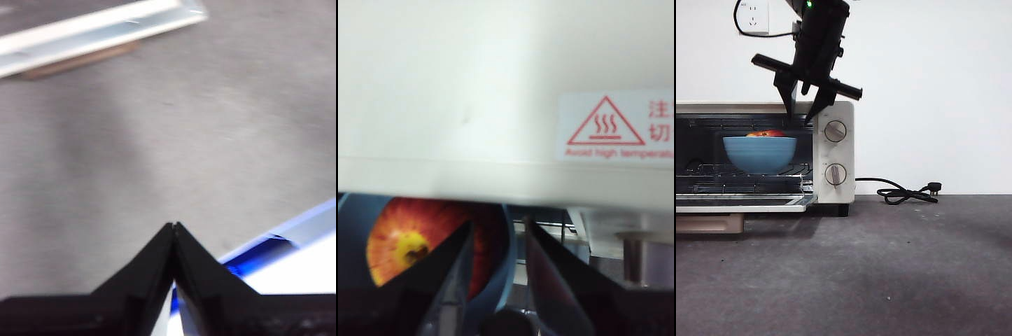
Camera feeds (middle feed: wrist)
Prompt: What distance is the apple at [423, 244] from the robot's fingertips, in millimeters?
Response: 40 millimeters

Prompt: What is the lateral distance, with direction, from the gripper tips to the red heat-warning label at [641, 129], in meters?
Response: Right: 0.04 meters

